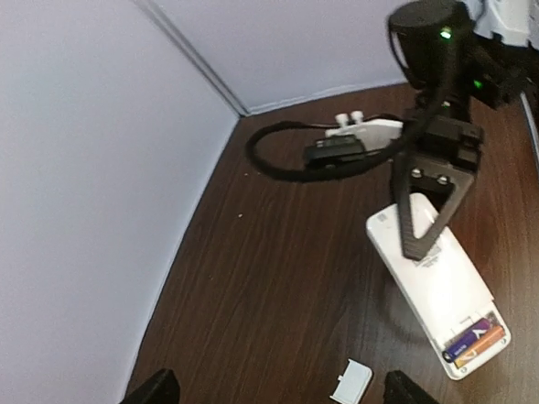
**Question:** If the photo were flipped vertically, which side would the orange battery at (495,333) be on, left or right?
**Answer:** Right

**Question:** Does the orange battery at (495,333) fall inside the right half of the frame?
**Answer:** Yes

